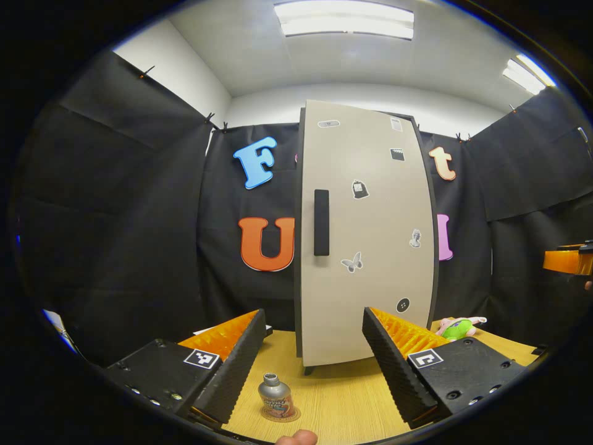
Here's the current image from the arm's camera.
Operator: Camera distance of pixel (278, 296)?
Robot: 842 mm
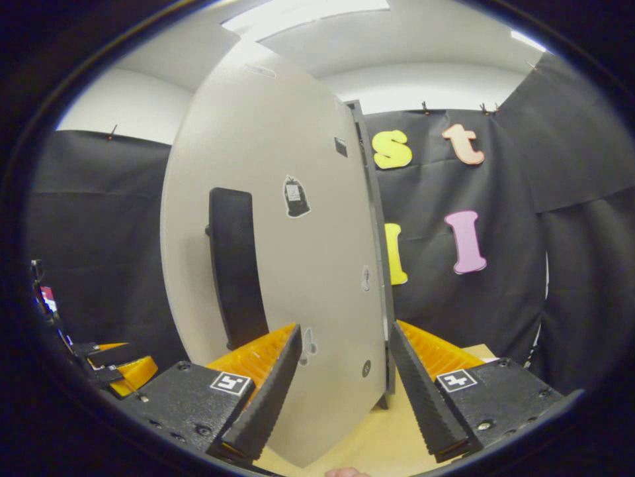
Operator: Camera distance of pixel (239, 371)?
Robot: 84 mm
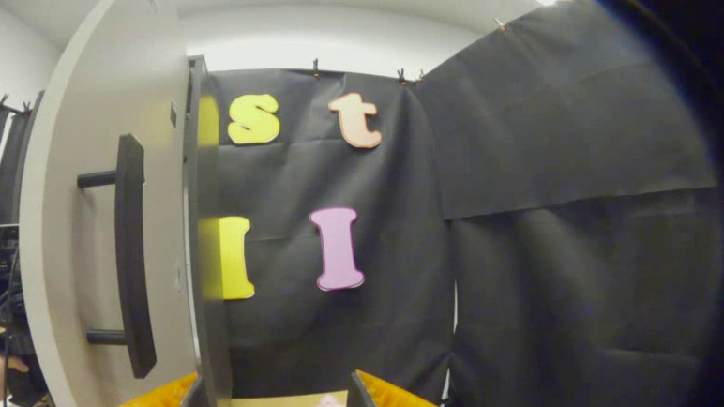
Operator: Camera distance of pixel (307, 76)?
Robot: 1095 mm
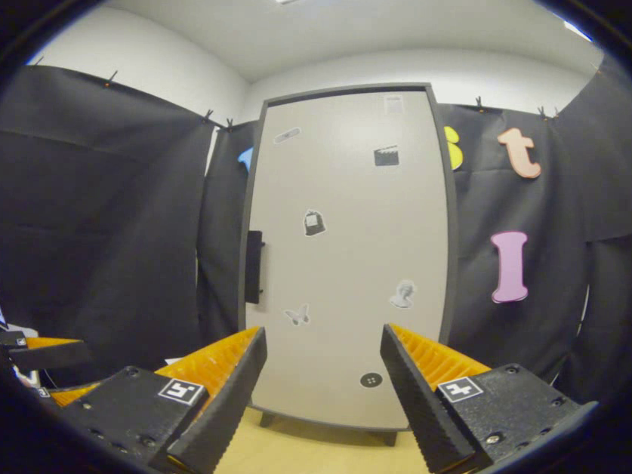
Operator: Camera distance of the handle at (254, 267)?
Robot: 444 mm
